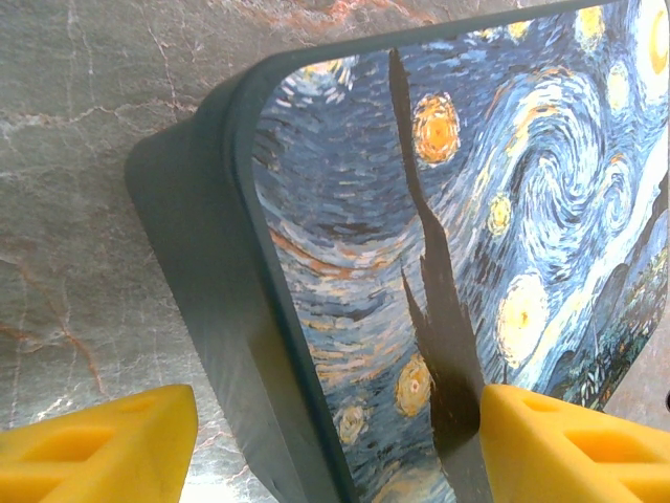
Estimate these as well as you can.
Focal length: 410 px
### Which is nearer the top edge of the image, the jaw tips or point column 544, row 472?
The jaw tips.

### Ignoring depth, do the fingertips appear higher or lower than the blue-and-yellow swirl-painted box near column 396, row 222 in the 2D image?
Lower.

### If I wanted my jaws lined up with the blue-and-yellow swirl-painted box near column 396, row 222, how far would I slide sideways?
Right: 1.0 centimeters.

